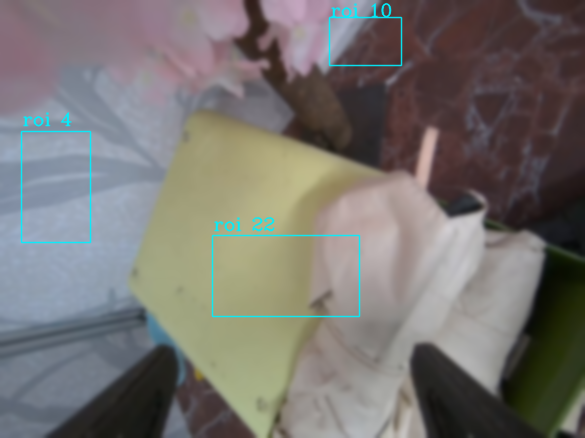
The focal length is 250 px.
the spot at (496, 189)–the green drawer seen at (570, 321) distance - 20.7 centimeters
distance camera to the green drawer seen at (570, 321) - 13.7 centimeters
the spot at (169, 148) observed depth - 40.1 centimeters
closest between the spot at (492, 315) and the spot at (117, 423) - The spot at (117, 423)
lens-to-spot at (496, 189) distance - 30.0 centimeters
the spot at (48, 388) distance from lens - 44.9 centimeters
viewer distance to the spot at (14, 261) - 36.8 centimeters
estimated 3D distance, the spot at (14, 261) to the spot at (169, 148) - 27.5 centimeters
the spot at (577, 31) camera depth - 28.0 centimeters
